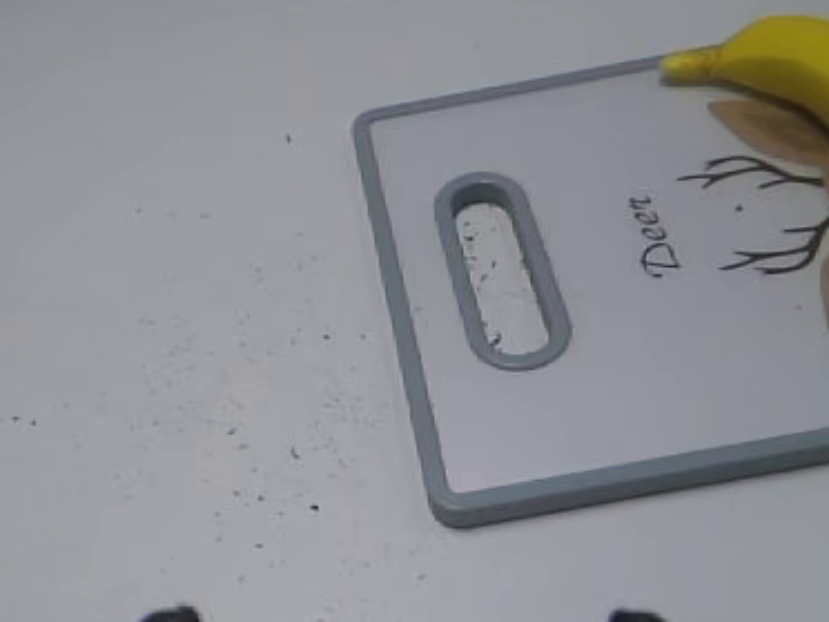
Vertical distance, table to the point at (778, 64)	28 mm
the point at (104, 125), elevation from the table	0 mm
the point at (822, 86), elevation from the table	30 mm
